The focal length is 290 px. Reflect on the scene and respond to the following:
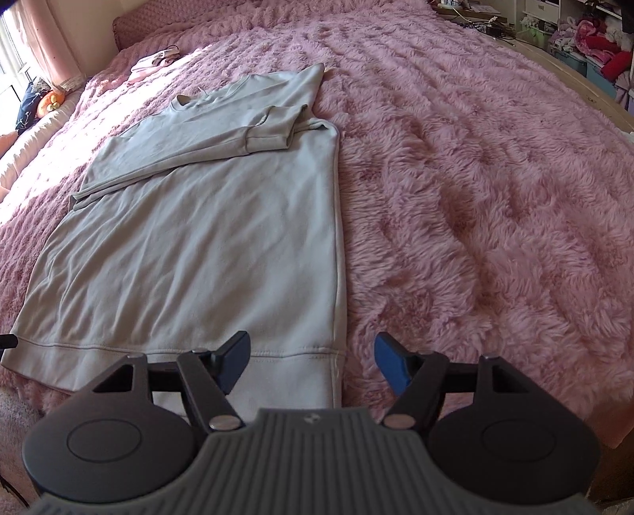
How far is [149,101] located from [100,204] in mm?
520

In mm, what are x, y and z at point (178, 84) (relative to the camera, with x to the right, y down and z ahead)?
(-416, -557, 718)

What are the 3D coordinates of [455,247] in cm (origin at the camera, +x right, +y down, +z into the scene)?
(10.8, -1.4, 20.9)

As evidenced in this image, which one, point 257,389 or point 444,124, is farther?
point 444,124

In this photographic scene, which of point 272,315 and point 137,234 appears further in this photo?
point 137,234

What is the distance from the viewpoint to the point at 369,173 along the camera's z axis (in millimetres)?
290

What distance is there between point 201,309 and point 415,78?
0.47 metres

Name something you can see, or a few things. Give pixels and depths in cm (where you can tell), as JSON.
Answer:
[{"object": "sweatshirt", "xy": [206, 238], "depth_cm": 27.8}, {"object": "orange toy", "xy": [50, 101]}, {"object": "bedspread", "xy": [495, 198], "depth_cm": 23.2}, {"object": "small folded pink garment", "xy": [157, 61], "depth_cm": 109.2}]

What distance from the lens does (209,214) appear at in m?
0.30

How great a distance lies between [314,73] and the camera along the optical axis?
1.470ft

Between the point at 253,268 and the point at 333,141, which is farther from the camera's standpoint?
the point at 333,141

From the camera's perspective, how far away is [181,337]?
22.4cm

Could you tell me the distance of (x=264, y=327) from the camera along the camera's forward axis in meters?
0.22

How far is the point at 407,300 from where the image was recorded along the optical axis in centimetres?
20.1

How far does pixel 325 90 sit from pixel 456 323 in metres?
0.41

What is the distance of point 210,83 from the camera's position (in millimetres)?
616

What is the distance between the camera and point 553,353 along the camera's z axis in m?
0.14

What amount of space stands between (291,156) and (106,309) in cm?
26.9
